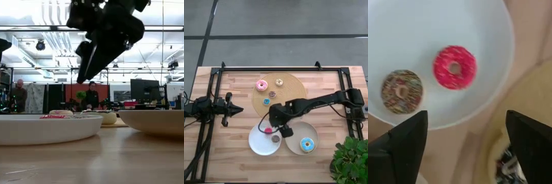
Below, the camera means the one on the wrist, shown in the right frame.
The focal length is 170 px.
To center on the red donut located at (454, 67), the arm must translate left.
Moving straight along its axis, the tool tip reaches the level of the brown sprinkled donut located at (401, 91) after 0.069 m.
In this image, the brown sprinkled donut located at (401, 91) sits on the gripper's left.
